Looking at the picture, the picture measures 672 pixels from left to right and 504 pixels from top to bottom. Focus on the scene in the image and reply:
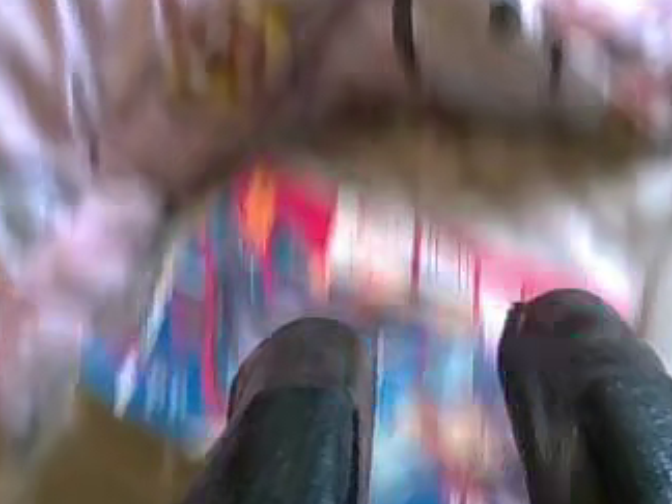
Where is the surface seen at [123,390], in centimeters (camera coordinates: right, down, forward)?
(-9.3, 6.2, 37.8)

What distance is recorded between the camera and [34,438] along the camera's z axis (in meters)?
0.394

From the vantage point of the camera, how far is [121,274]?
421 mm

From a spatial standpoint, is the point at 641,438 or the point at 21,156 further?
the point at 21,156

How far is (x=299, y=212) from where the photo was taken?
1.424 ft

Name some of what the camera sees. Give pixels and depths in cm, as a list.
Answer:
- book [397,370]: 37.1 cm

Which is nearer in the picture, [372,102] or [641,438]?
[641,438]

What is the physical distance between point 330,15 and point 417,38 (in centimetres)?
4.6

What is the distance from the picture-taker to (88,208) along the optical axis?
427 millimetres

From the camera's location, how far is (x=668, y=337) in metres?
0.369

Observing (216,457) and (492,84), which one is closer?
(216,457)

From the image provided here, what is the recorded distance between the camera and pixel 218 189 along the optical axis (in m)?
0.450

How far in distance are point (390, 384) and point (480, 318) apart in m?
0.054

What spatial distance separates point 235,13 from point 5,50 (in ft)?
0.360

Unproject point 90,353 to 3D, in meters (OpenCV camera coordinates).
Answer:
(-0.112, 0.047, 0.395)

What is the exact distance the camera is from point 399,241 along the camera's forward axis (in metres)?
0.417

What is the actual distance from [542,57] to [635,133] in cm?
7.2

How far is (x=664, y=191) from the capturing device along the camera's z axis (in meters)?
0.422
